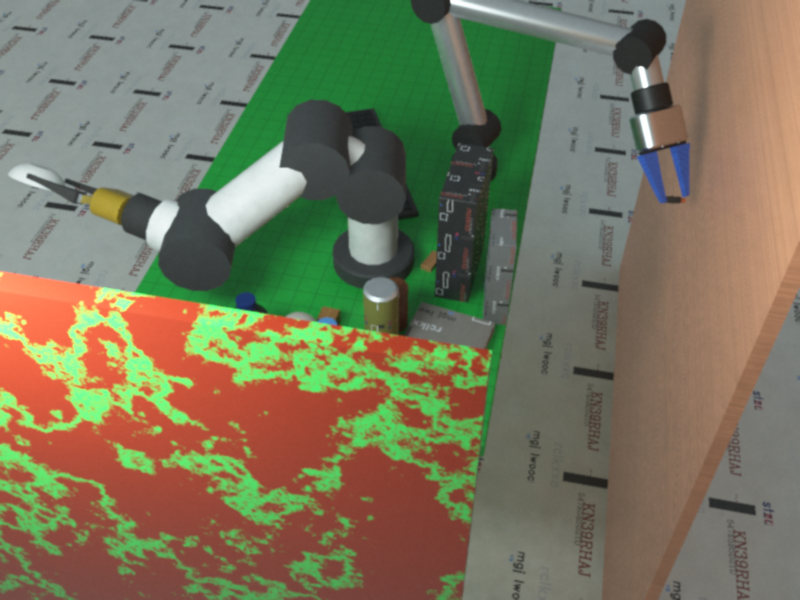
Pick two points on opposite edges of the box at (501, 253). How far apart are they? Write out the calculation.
Actual size ≈ 18.9 cm
Edge pixels: (494, 322), (506, 210)
Size in the image = √((506 − 494)² + (322 − 210)²) = 113 px
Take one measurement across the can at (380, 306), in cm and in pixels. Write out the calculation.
Actual size ≈ 4.9 cm
Edge pixels: (364, 306), (397, 306)
Size in the image = 397 − 364 = 33 px
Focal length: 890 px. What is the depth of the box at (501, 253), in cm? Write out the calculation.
Depth = focal length × actual size / size in the image = 890 × 18.9 / 113 = 148.9 cm
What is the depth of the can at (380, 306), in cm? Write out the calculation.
Depth = focal length × actual size / size in the image = 890 × 4.9 / 33 = 132.2 cm
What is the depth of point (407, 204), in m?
1.66
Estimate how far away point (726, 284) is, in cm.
123.6
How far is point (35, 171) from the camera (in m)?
1.42
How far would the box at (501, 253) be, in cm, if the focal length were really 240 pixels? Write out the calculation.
Depth = focal length × actual size / size in the image = 240 × 18.9 / 113 = 40.1 cm
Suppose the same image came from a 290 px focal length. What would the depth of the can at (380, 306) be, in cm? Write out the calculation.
Depth = focal length × actual size / size in the image = 290 × 4.9 / 33 = 43.1 cm
